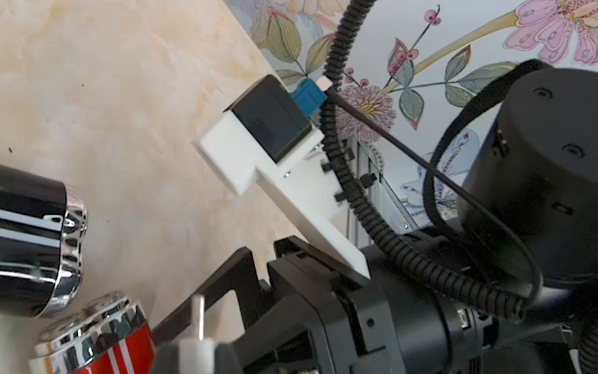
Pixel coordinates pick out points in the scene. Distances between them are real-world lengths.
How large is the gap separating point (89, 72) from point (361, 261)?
0.20m

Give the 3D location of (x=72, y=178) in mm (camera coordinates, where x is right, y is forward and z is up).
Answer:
(-127, 228, 4)

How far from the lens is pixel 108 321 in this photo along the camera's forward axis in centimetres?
18.3

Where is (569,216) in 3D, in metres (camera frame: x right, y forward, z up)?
(0.081, 0.163, -0.007)

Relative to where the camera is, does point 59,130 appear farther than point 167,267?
No

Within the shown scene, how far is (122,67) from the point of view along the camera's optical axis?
0.29 m

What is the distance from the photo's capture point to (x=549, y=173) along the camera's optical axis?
15.8cm

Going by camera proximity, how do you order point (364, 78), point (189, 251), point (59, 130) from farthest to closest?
point (364, 78) → point (189, 251) → point (59, 130)

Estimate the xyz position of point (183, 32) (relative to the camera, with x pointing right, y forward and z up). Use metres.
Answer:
(-0.101, 0.365, 0.127)

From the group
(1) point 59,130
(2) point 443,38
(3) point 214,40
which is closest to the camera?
(1) point 59,130

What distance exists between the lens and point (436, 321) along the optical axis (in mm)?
198

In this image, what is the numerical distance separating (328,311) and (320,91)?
81 millimetres

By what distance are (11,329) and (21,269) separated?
3.8 centimetres

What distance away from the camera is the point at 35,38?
229 mm

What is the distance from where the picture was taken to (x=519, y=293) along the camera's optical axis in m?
0.19

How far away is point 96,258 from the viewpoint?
230 millimetres

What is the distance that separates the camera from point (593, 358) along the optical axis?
7.94 inches

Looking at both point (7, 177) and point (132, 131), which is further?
point (132, 131)

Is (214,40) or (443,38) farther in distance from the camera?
(443,38)

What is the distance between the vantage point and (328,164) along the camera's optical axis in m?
0.21

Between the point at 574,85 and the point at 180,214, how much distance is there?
0.719 ft

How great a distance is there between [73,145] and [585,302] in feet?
0.78

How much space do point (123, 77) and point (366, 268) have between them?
20.0 cm
